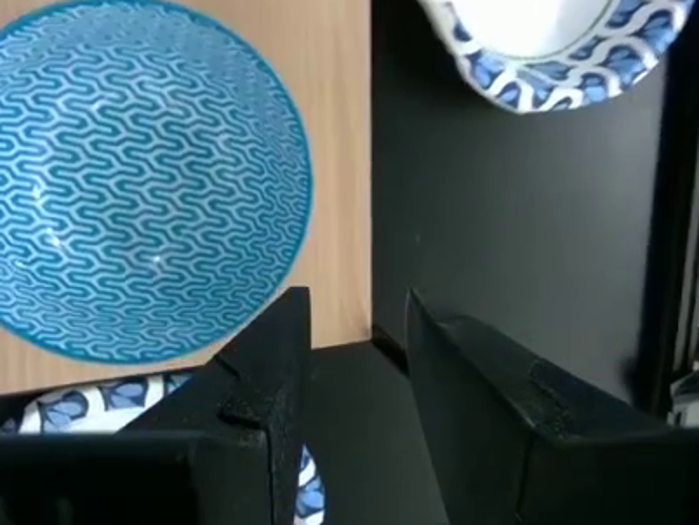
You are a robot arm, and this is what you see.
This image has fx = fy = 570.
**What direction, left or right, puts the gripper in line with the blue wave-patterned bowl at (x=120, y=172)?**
left

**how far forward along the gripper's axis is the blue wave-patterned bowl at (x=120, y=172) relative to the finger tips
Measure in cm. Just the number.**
7.4

